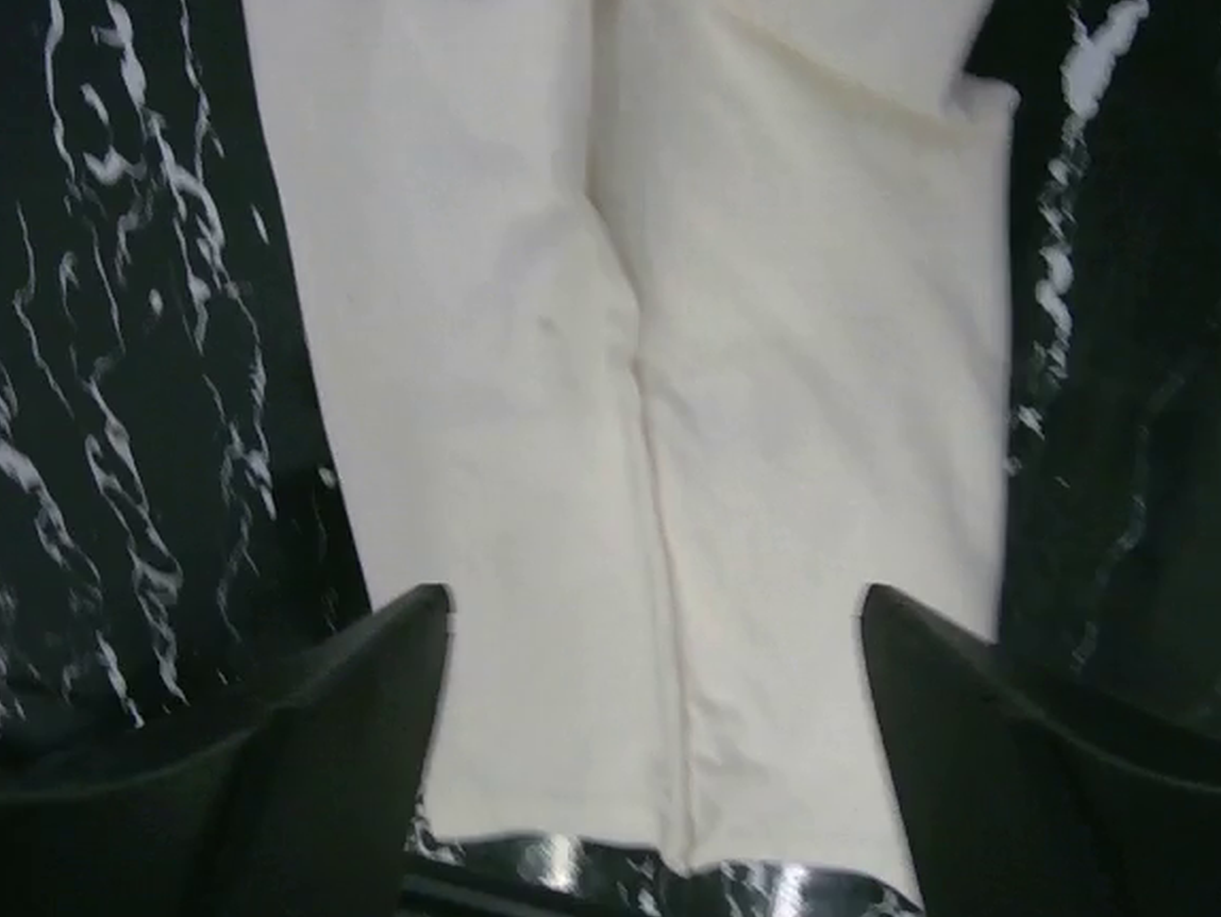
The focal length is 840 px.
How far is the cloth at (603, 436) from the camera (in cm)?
30.0
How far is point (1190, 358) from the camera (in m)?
0.239
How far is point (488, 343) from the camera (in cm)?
28.7
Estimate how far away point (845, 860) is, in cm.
33.5
